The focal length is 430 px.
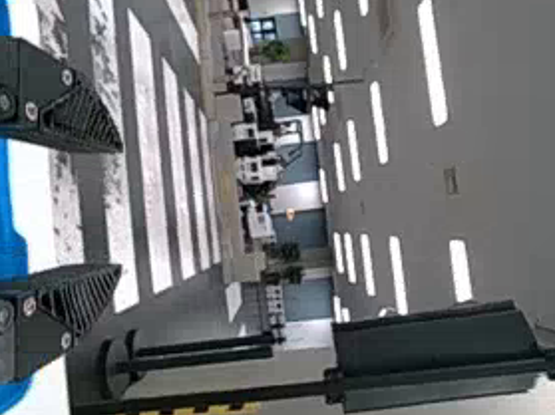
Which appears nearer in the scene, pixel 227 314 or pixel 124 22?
pixel 124 22

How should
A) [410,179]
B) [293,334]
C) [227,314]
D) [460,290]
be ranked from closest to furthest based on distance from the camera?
[460,290]
[410,179]
[227,314]
[293,334]

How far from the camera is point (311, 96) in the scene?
8.18 metres

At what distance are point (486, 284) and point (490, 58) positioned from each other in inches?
70.61

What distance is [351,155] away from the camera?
8.69m

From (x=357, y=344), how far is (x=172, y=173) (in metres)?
2.90

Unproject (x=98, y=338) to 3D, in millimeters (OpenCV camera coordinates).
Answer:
(-885, 650, 2083)

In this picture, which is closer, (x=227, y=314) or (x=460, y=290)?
(x=460, y=290)

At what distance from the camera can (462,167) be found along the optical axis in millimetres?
3801

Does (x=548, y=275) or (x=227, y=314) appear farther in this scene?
(x=227, y=314)

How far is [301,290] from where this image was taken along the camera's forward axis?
37.818 feet

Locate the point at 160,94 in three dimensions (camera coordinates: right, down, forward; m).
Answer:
(-1.084, -1.047, 3.923)

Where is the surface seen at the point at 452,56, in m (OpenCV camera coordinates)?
(1.499, -1.301, 3.746)

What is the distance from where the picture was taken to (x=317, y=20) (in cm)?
1046.5

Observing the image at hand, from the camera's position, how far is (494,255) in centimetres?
343.5

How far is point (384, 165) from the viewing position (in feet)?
20.67

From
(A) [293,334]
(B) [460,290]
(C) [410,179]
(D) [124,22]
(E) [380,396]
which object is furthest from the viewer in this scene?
(A) [293,334]

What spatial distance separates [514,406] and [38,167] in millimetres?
2435

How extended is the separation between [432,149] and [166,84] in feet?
9.03

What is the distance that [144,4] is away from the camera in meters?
3.67

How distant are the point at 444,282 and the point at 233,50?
19.264ft

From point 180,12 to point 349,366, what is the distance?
4.99m

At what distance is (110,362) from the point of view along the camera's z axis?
6.949 feet
